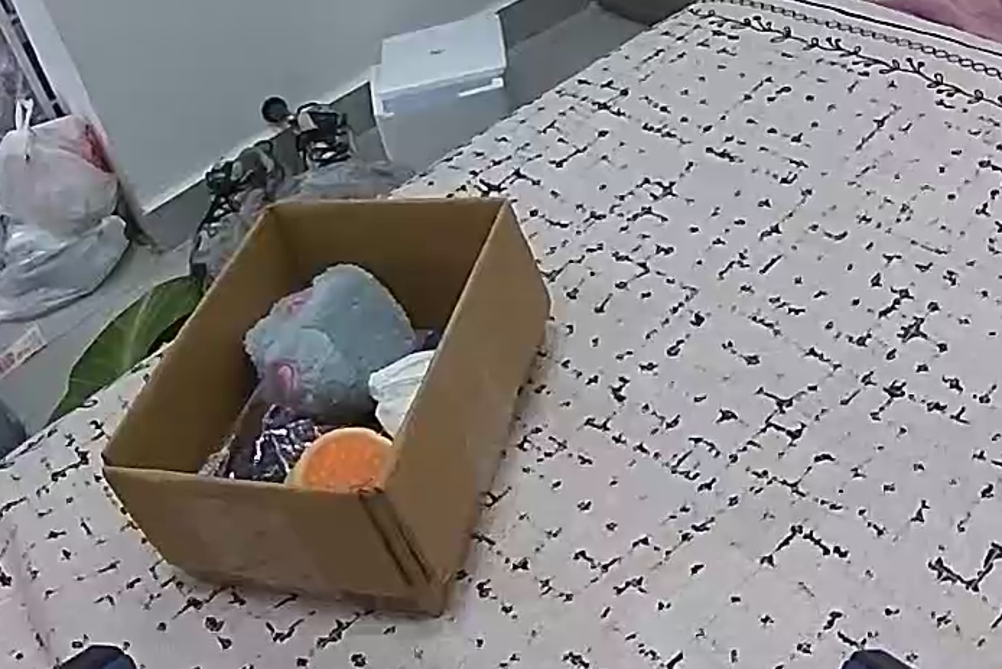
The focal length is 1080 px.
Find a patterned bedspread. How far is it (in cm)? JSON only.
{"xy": [959, 385], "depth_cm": 50.9}
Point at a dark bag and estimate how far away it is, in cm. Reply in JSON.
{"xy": [273, 450], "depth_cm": 53.6}
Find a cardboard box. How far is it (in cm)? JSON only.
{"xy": [295, 529], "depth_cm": 46.5}
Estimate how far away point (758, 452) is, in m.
0.511
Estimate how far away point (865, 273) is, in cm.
58.3
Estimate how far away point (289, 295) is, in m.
0.611
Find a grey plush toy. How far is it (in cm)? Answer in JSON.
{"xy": [345, 334], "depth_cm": 54.8}
